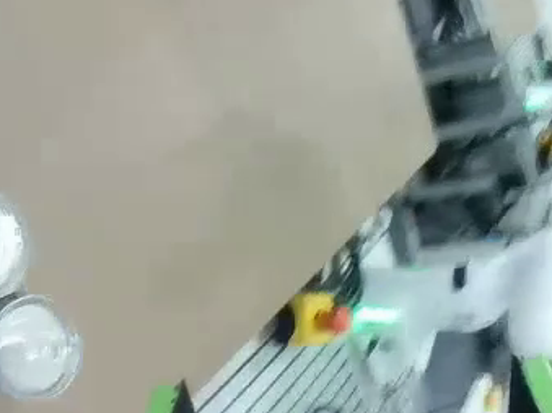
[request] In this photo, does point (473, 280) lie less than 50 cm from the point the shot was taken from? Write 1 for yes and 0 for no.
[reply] 0
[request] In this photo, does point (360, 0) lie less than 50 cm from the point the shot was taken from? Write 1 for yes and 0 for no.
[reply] 0
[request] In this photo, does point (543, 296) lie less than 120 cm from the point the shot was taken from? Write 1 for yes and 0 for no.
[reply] 1
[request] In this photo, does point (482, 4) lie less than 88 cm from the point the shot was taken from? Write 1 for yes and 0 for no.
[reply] 0
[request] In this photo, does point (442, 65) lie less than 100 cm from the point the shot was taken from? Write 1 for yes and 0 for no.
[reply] 0
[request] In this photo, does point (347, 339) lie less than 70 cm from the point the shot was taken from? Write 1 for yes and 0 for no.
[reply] 0
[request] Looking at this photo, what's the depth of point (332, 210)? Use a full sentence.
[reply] The z-distance from the camera to point (332, 210) is 78.4 cm.
